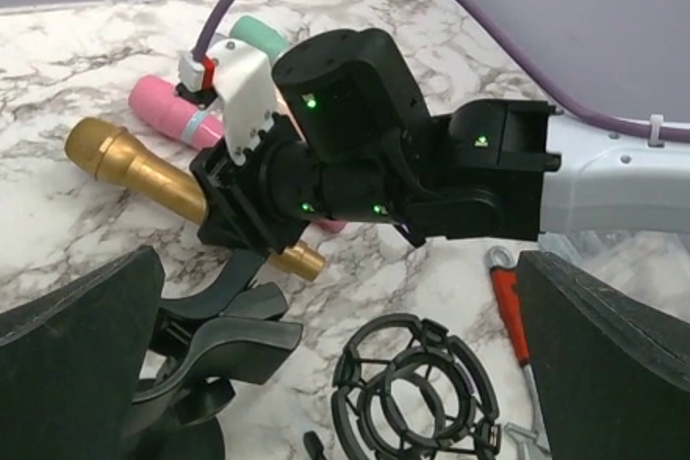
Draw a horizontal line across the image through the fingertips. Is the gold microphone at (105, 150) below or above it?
Above.
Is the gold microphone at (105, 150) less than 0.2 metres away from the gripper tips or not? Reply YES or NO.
NO.
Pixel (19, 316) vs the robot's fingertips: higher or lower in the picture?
Lower.
